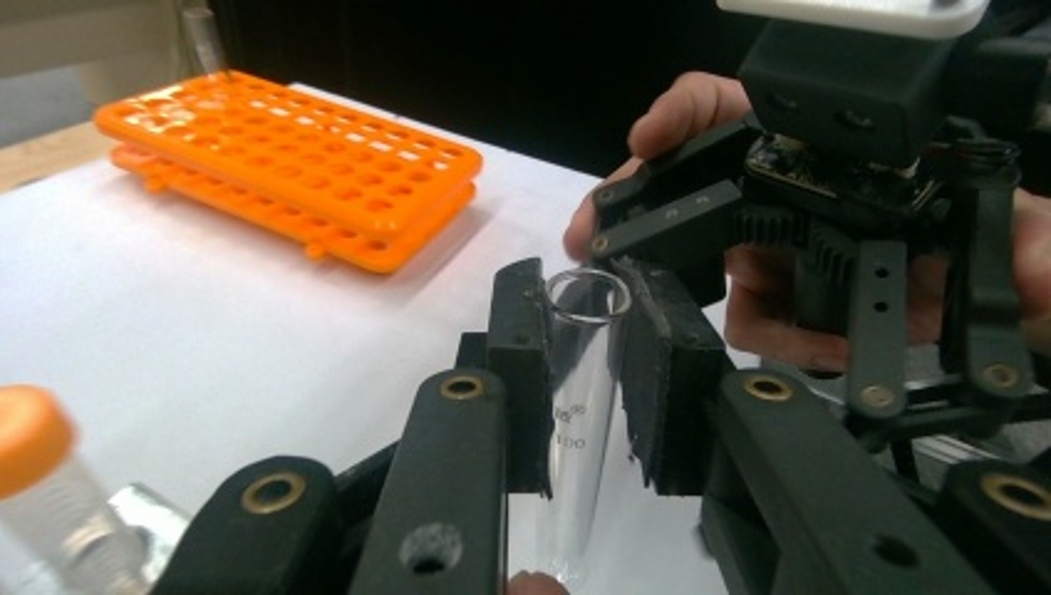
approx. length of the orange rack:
24.7 centimeters.
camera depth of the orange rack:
34.1 centimeters.
